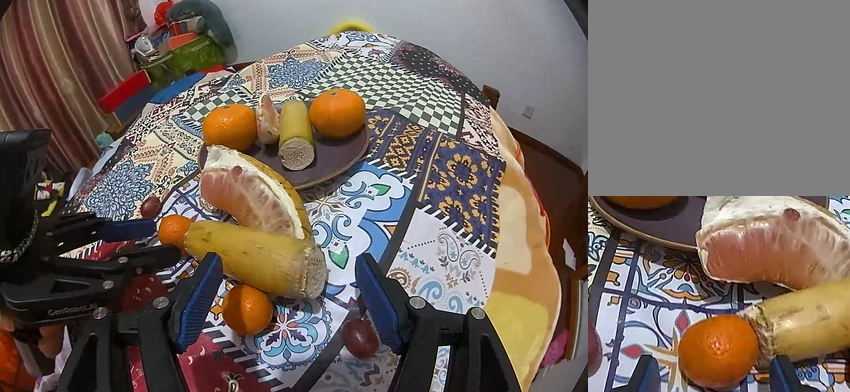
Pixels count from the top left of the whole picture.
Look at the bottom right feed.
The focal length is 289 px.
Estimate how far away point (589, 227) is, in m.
0.173
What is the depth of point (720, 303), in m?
0.164
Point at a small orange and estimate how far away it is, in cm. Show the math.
Pixel: (718, 351)
Endpoints: (677, 358), (760, 348)
Size in the image = sqrt((760 - 677)**2 + (358 - 348)**2) = 84 px
Physical size ~ 3.7 cm
Distance = focal length * physical size / size in the image = 289 * 3.7 / 84 = 12.7 cm
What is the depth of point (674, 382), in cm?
13.2
